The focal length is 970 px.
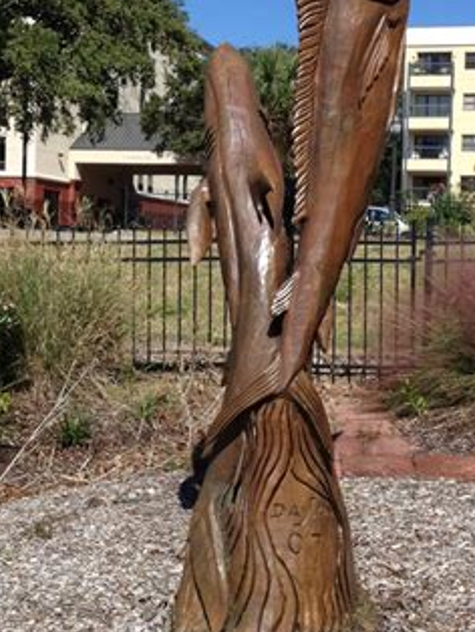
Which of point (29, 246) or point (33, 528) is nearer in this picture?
point (33, 528)

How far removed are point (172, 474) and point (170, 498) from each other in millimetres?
605

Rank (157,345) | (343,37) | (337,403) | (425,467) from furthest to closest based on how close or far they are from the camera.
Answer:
(157,345), (337,403), (425,467), (343,37)

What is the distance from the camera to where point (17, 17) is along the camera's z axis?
23837 millimetres

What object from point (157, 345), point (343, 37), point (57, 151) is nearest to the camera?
point (343, 37)

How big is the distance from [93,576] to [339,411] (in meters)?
3.58

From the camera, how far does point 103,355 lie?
7794mm

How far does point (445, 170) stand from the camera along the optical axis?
5374 cm

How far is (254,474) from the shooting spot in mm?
3380

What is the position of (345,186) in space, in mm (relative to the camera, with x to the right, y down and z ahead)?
(350, -423, 3128)

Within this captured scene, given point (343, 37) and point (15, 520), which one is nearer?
point (343, 37)

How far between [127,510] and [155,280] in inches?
325

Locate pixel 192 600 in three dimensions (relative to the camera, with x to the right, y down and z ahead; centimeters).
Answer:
(-16, 100, 347)

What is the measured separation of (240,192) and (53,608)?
1.71 meters

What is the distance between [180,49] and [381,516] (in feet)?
81.1

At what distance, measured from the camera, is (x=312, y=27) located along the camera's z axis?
3194mm

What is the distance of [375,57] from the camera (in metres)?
3.11

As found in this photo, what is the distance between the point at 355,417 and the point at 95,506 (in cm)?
250

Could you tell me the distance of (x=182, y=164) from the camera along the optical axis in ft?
141

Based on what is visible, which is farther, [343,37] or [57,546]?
[57,546]

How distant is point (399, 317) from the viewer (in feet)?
24.8

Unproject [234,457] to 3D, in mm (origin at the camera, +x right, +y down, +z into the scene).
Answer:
(-9, 506, 3500)

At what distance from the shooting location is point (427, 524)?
4.64m
